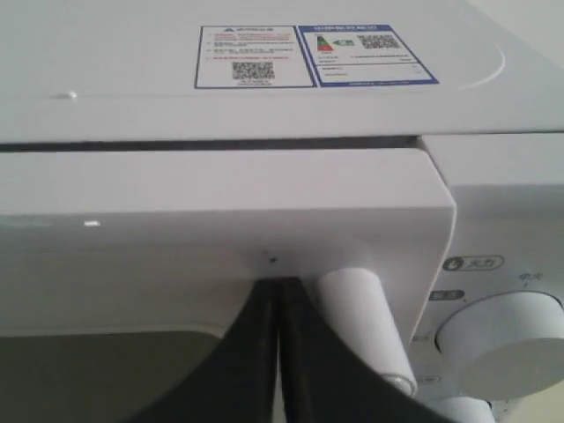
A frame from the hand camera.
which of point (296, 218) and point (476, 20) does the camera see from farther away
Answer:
point (476, 20)
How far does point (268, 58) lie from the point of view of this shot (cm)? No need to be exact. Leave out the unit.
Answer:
18
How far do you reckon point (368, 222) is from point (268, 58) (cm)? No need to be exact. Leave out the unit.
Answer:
10
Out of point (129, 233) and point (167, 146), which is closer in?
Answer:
point (129, 233)
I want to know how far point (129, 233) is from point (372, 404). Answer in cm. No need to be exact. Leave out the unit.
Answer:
7
